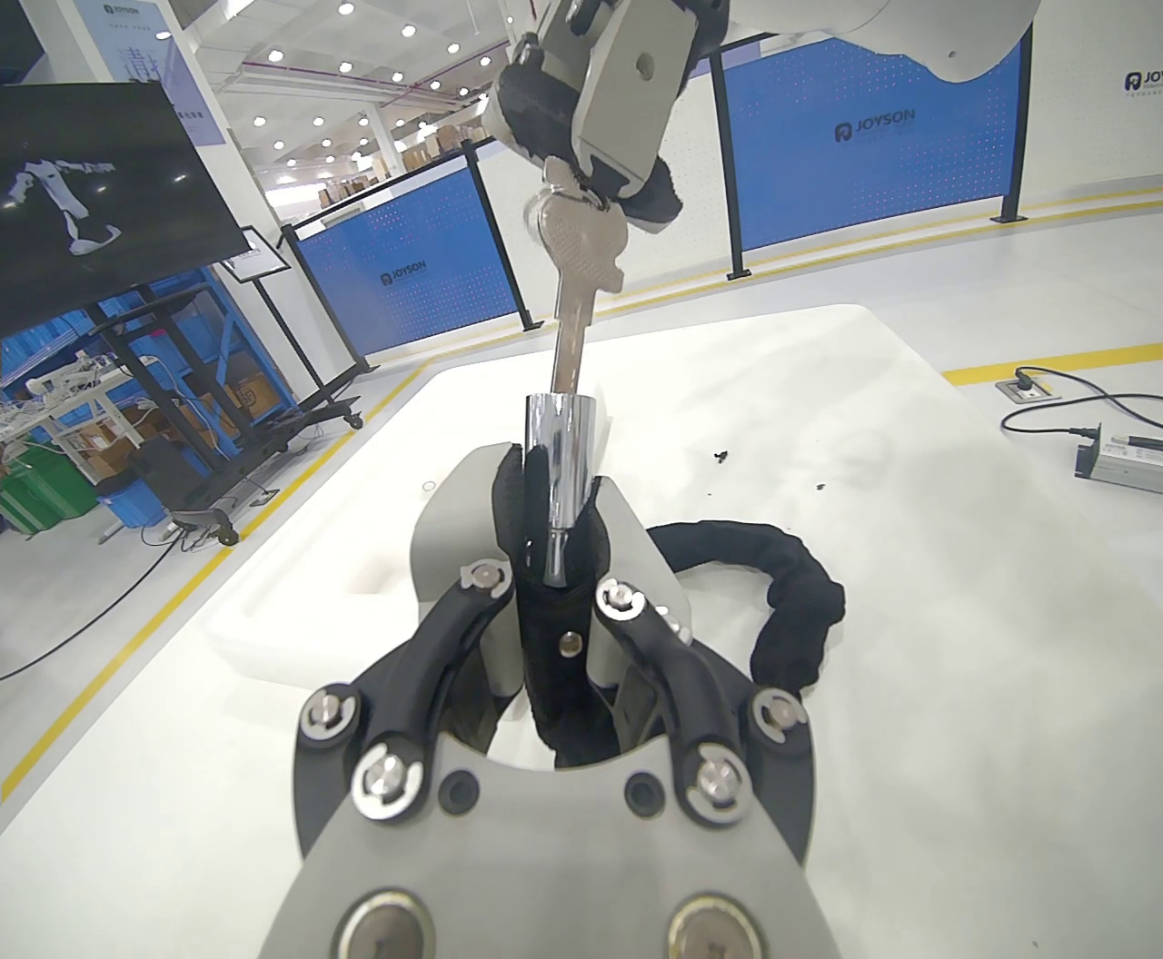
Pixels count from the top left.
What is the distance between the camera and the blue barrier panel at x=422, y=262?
Roughly 3051 mm from the viewpoint.
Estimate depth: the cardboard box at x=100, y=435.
I'd say 2206 mm.
